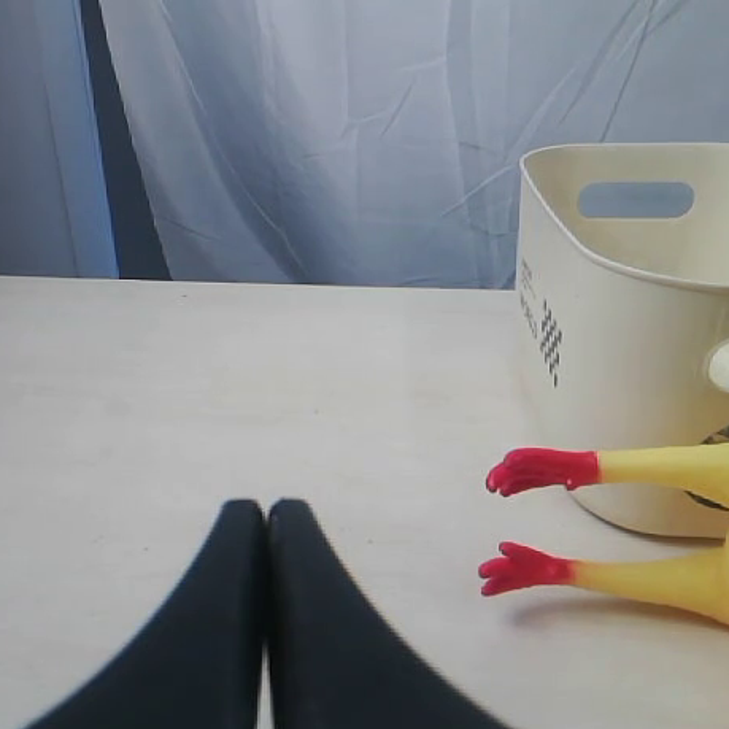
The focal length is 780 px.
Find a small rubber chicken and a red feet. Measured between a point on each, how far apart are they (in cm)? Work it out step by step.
Small rubber chicken: at (718, 583), depth: about 33.1 cm
Red feet: at (521, 567), depth: about 34.5 cm
Offset in the image plane: about 7.7 cm
Depth offset = 34.5 - 33.1 = 1.4 cm
Total distance = sqrt(offset in the image plane^2 + depth offset^2) = sqrt(7.7^2 + 1.4^2) = 7.8 cm
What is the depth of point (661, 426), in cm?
35.9
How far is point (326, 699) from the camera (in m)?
0.068
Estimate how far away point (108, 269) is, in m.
1.120
